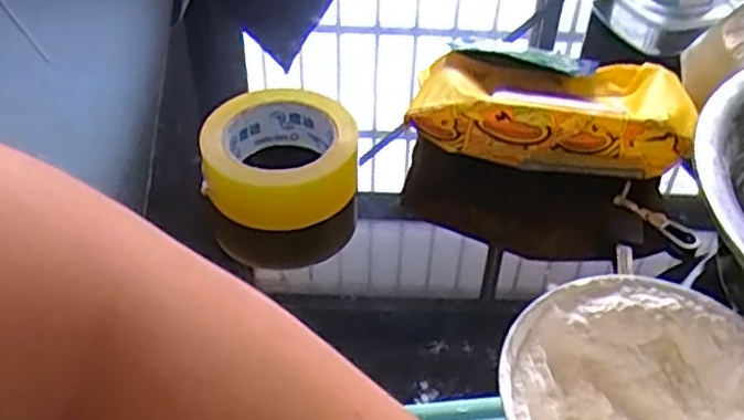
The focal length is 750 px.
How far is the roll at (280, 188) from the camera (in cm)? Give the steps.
Edge pixels: (201, 159), (357, 159)
Actual span ~ 11.1 cm
Span in the image = 357 - 201 = 156 px
Depth = focal length * actual span / span in the image = 750 * 11.1 / 156 = 53.4 cm
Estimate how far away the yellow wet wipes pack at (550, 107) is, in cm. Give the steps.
Edge pixels: (409, 107), (697, 123)
Actual span ~ 21.4 cm
Span in the image = sqrt((697 - 409)**2 + (123 - 107)**2) = 288 px
Depth = focal length * actual span / span in the image = 750 * 21.4 / 288 = 55.7 cm
